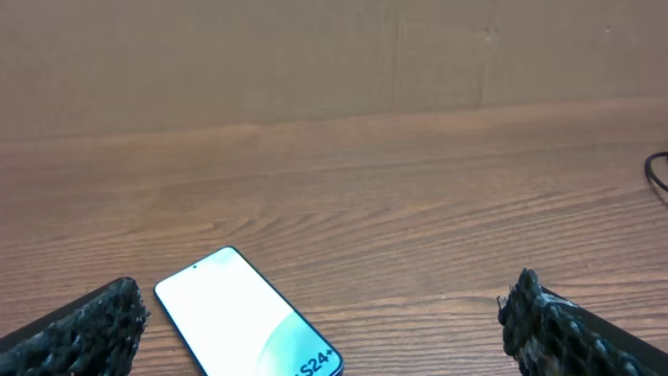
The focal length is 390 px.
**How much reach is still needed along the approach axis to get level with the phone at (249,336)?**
The phone at (249,336) lies ahead of the gripper tips, along the gripper axis, by 0.117m.

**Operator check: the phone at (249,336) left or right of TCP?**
Horizontally, the phone at (249,336) is offset from the gripper to the left.

